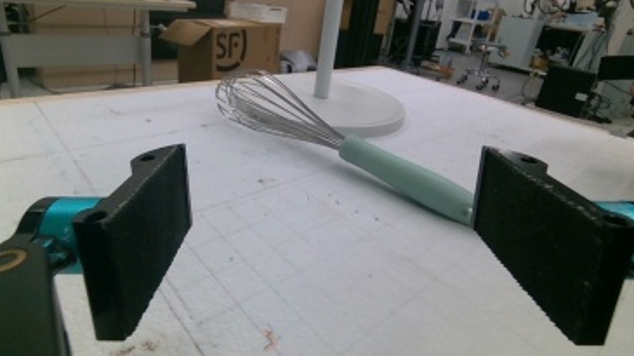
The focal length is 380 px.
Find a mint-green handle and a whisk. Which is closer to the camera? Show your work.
Mint-green handle: pixel (416, 181), depth ≈ 27.6 cm
Whisk: pixel (289, 117), depth ≈ 38.9 cm
Compare the depths: 27.6 < 38.9
Closer to the camera: mint-green handle
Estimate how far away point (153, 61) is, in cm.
252.3
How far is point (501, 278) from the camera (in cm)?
21.7
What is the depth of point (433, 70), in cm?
359.4
